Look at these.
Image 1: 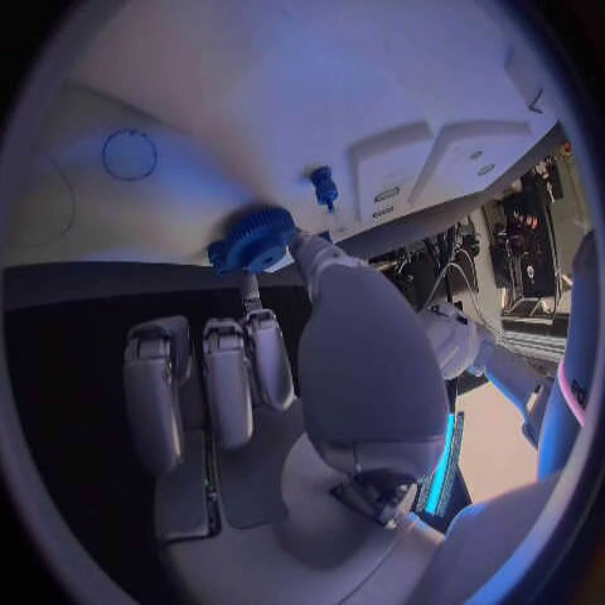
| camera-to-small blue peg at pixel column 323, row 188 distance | 9cm |
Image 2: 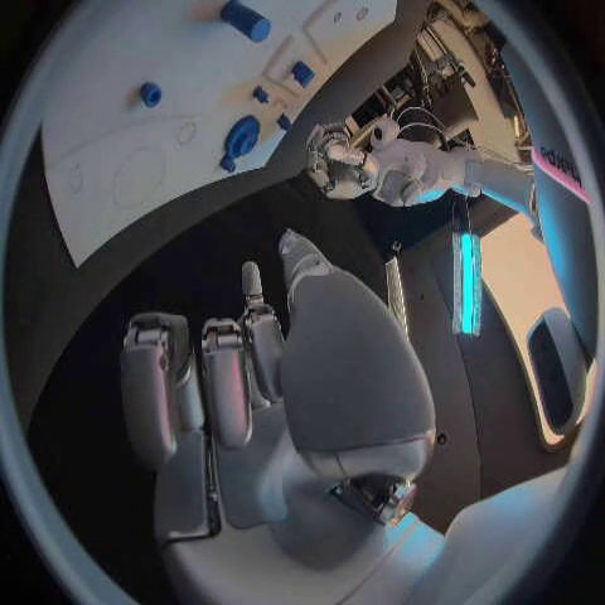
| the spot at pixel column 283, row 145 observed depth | 36cm |
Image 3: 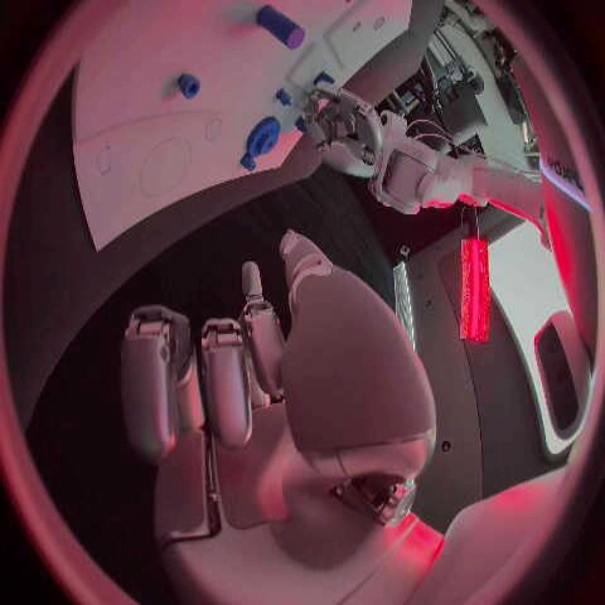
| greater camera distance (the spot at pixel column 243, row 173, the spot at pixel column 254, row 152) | the spot at pixel column 243, row 173 |
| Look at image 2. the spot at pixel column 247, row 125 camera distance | 18cm |
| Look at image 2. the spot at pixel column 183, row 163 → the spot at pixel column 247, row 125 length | 10cm |
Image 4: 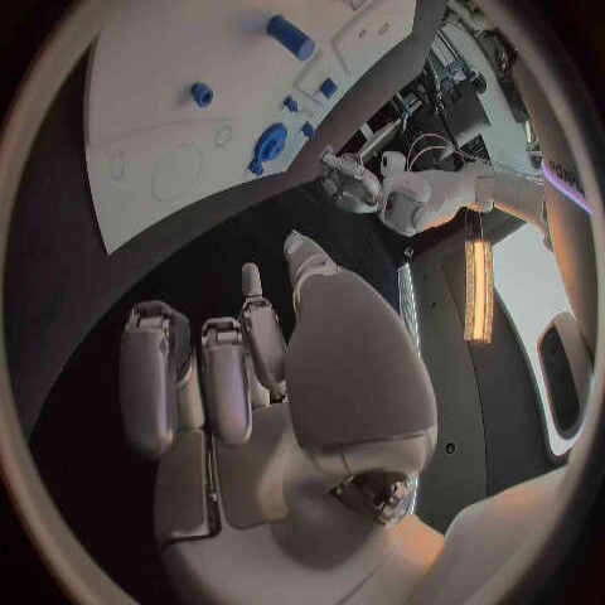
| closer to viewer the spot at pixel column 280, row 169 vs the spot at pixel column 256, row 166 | the spot at pixel column 256, row 166 |
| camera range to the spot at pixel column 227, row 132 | 15cm |
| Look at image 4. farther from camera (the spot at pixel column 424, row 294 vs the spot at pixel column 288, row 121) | the spot at pixel column 424, row 294 |
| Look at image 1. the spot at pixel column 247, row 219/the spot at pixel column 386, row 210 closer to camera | the spot at pixel column 247, row 219 |
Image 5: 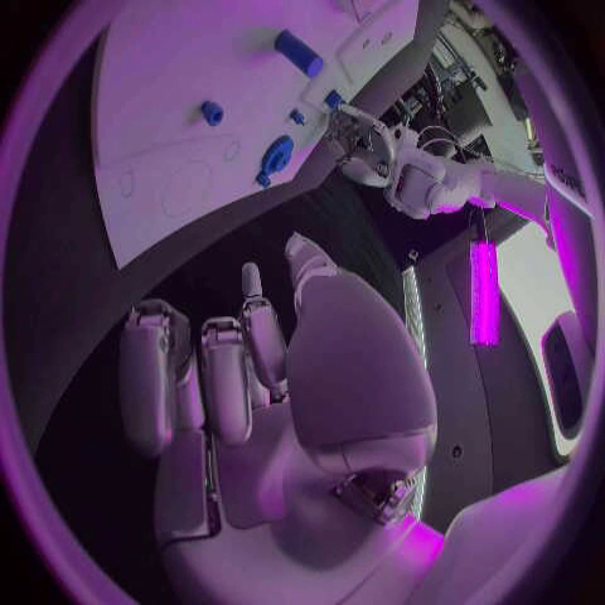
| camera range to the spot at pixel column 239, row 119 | 12cm |
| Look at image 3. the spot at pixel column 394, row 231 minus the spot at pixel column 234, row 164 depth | 216cm |
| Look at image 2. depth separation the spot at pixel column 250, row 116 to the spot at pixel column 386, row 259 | 243cm |
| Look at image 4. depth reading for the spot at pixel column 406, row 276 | 239cm |
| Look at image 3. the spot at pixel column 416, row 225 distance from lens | 225cm |
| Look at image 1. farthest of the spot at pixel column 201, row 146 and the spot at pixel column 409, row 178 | the spot at pixel column 409, row 178 |
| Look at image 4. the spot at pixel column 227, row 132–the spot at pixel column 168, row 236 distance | 15cm |
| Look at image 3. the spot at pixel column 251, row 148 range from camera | 21cm |
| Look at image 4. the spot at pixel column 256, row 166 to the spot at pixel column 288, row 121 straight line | 8cm |
